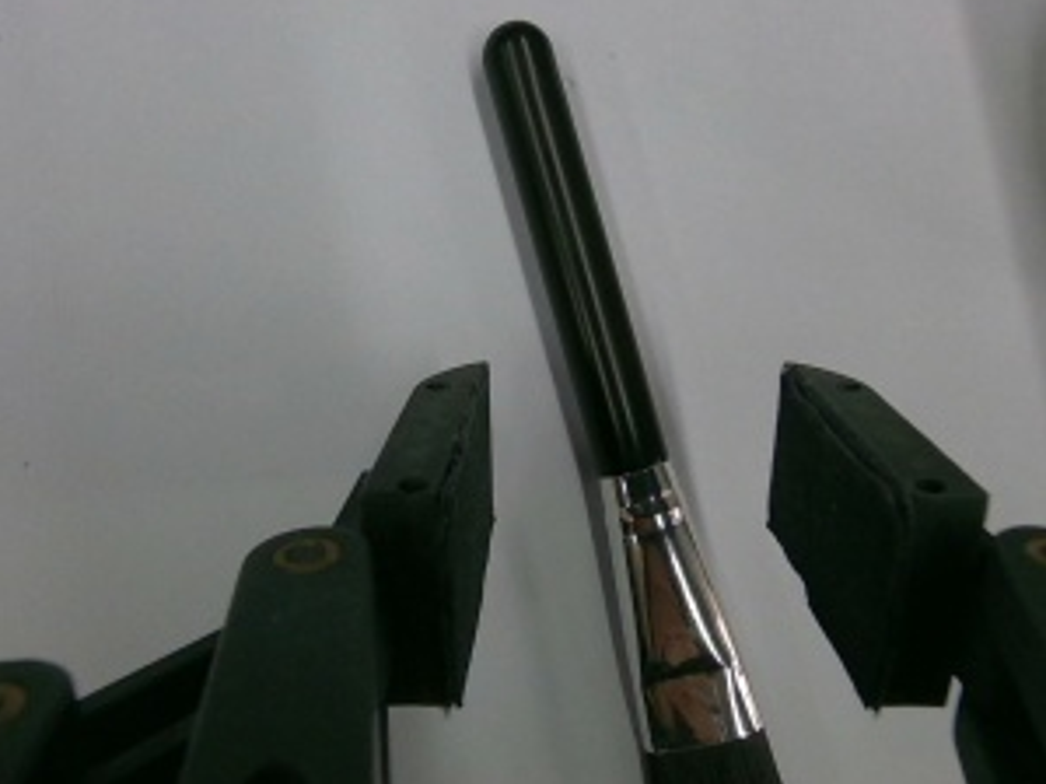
- What's the span of the brush handle at (x=617, y=414) along its longest direction?
[A] 11.3 centimeters
[B] 27.2 centimeters
[C] 17.5 centimeters
[D] 7.3 centimeters
- D
